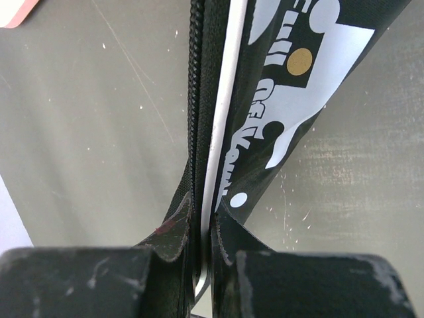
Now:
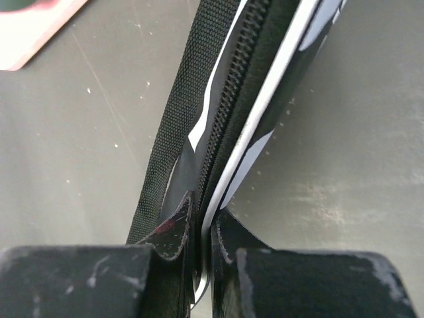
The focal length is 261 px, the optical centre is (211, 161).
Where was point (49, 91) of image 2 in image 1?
[57, 50]
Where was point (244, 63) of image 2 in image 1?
moved
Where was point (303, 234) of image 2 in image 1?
[363, 195]
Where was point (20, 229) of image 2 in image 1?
[43, 198]
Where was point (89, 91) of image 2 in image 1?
[104, 46]
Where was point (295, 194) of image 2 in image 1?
[357, 153]
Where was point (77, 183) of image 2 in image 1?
[99, 149]
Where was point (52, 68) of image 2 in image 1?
[57, 21]
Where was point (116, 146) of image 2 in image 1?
[141, 107]
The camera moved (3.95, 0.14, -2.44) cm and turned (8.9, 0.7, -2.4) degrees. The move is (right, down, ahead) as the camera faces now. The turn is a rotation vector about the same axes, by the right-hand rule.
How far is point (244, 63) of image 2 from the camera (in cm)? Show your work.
In image 1: it moved, so can't triangulate
Estimated depth ~ 7.7 cm
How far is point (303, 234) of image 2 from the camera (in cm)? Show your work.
In image 1: (363, 195)
Lens distortion: small
Without the rotation = (363, 195) rotated by (-8.9, -0.7, 2.4) degrees = (362, 244)
Shift in x = 362 - 303 = 59 px
Pixels from centre = 362 - 211 = 151 px
Depth = (focal length * move right - pixels from centre * move ahead) / shift = (261 * 3.95 - 151 * (-2.44)) / 59 = (1030.95 - (-368.44)) / 59 = 1399.39 / 59 = 23.7 cm
